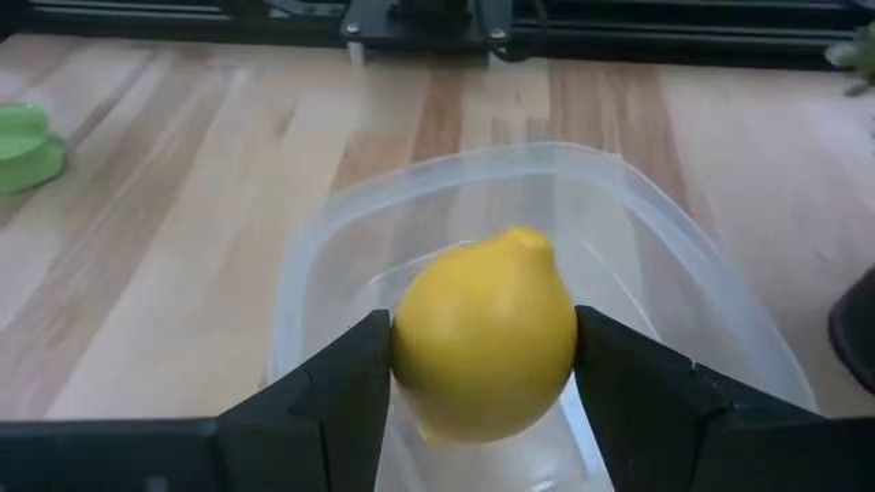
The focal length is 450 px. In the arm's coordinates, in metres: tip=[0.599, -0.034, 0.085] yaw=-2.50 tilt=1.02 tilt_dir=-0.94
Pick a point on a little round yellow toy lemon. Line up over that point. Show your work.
Little round yellow toy lemon: at (484, 332)
Where the gripper would land: (483, 324)
Error right in the image ≈ -0.001 m
Error up in the image ≈ -0.010 m
Image right, in the arm's axes = (cos(yaw), sin(yaw)) = (cos(-2.50), sin(-2.50)) = (-0.801, -0.598)
Image up, in the arm's axes = (-sin(yaw), cos(yaw)) = (0.598, -0.801)
Move = error right × image right + error up × image up = -0.001 × (-0.801, -0.598) + (-0.010) × (0.598, -0.801) = (-0.005, 0.009) m
Goal = tip + move = (0.599, -0.034) + (-0.005, 0.009) = (0.594, -0.025) m
Distance to move = √((-0.005)² + 0.009²) = 0.010 m
Lined up to begin with (within 0.02 m)? 0.010 < 0.02, so yes
